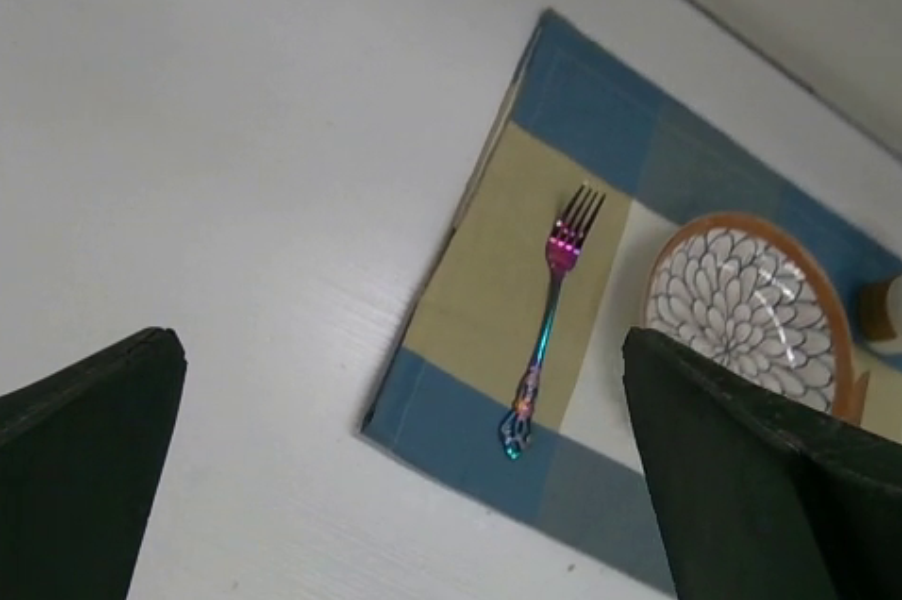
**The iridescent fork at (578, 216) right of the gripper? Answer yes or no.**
Yes.

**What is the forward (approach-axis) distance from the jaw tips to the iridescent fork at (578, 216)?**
About 29.5 centimeters.

